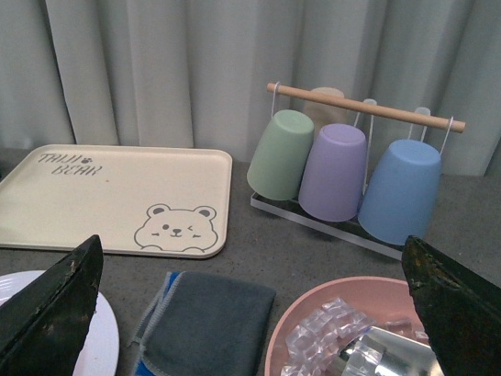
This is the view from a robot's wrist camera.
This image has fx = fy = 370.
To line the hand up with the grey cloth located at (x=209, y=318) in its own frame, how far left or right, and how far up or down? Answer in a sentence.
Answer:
To line the gripper up with the grey cloth located at (x=209, y=318) in its own frame, it should move 1.4 cm to the left and 25.9 cm down.
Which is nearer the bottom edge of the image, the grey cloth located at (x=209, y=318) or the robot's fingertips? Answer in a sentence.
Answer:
The grey cloth located at (x=209, y=318) is nearer the bottom of the image than the robot's fingertips.
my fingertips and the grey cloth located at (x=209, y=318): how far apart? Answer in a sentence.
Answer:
The grey cloth located at (x=209, y=318) is 31.0 cm away.
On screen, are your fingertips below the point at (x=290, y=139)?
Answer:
Yes.
